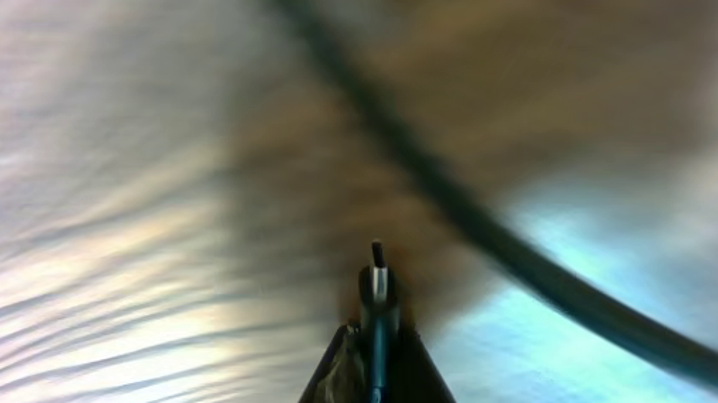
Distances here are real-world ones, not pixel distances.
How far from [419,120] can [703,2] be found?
0.140ft

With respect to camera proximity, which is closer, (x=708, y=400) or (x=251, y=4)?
(x=251, y=4)

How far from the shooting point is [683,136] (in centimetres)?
6.7

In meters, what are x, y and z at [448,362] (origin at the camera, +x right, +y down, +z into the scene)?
(0.020, 0.035, 0.101)

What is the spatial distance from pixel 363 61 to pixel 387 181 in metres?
0.021

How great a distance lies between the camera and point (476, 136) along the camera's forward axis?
0.242ft

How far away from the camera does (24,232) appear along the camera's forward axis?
0.104 m

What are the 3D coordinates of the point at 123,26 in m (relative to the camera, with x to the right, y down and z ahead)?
(-0.038, -0.029, 0.076)

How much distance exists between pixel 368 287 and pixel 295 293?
1.6 cm

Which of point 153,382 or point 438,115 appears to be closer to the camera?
point 438,115

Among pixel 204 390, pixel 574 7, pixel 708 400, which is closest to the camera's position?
pixel 574 7

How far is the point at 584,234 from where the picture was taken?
0.260ft

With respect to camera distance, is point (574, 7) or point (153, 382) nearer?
point (574, 7)

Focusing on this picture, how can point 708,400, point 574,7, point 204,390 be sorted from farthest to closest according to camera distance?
1. point 204,390
2. point 708,400
3. point 574,7

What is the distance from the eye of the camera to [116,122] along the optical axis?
3.37 inches

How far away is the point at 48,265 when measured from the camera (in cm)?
10.8

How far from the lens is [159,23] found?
0.075m

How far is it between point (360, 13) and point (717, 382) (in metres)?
0.101

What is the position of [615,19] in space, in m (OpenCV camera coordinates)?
(0.036, -0.026, 0.061)

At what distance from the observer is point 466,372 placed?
0.332 feet

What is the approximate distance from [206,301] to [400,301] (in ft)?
0.142

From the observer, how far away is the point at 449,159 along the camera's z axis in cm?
7.7
